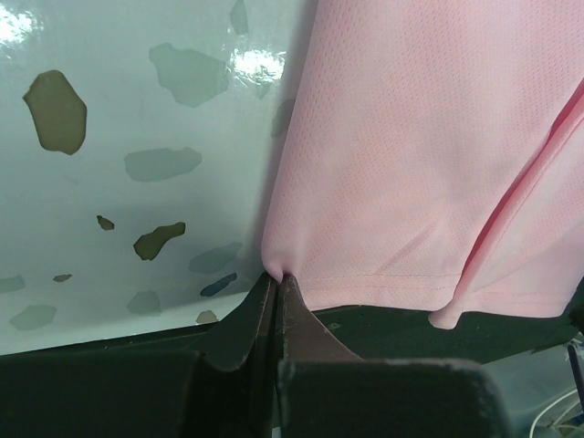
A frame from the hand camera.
Estimate depth: the point at (36, 65). Use centimeters.
7.8cm
What distance is the point at (93, 73) from the camera at? Use centimeters.
8.3cm
the depth at the point at (170, 291)? Use centimeters.
13.4cm
Is it more than 5cm from the camera to the point at (434, 380)? Yes or no?
No
Which one is farther, camera-wise: the point at (376, 174) or the point at (32, 230)?
The point at (376, 174)
what is distance of the point at (184, 100) to the camera
Use centimeters.
9.4cm
how far away is the point at (32, 230) from the point at (93, 73)
Use centimeters.
5.0cm
